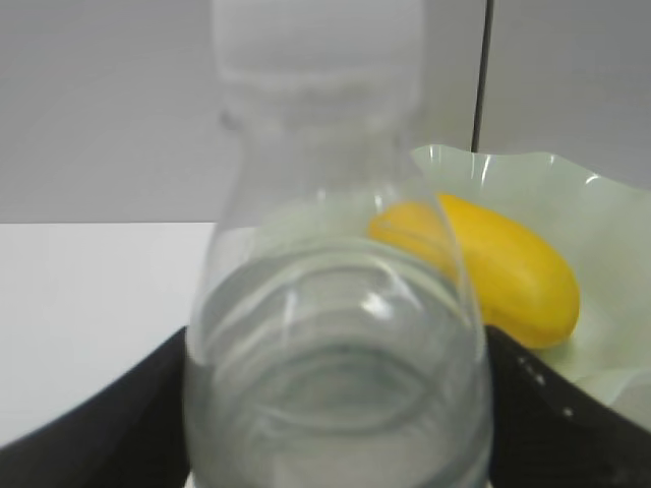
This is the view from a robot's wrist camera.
Question: Quick one: how much further out is the surface at (132, 219) than the surface at (97, 369)? Answer in a sentence.
Answer: My estimate is 14 centimetres.

Question: The surface at (511, 450): more than 20 centimetres from the lens or not? Write 1 for yes and 0 for no.
Answer: 0

Question: Estimate depth: the surface at (34, 225). Tell me briefly.
Answer: Looks like 38 centimetres.

Question: Kindly provide the distance between the surface at (511, 450) and the surface at (423, 168). Answer in a sentence.
Answer: They're about 25 centimetres apart.

